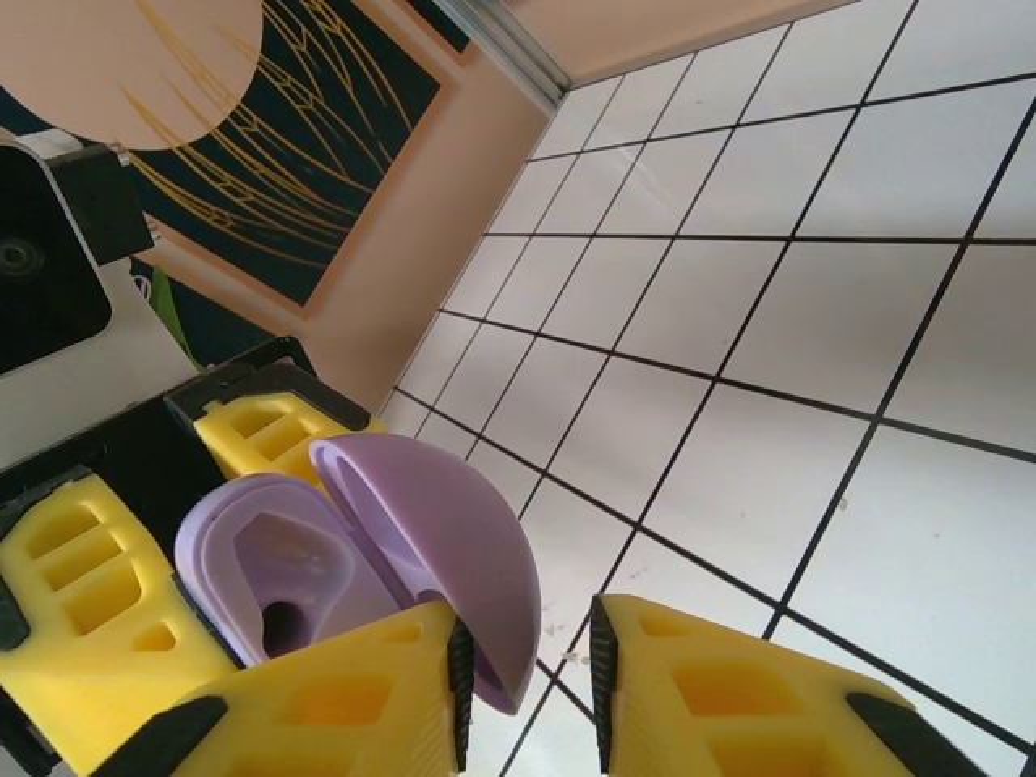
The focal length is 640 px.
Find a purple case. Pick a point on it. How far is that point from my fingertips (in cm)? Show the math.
Where the fingertips would meet: at (531, 631), depth ≈ 9.3 cm
Purple case: at (288, 567), depth ≈ 9.4 cm
Ahead = object depth − fingertip depth = 9.4 − 9.3 = 0.1 cm
Right of the fingertips ≈ -3.6 cm
Down from the fingertips ≈ -0.9 cm
Distance = √(ahead² + right² + down²) = √(0.1² + (-3.6)² + (-0.9)²) = 3.7 cm
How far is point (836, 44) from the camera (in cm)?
44.3
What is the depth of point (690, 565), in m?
0.338
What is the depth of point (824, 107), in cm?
42.4
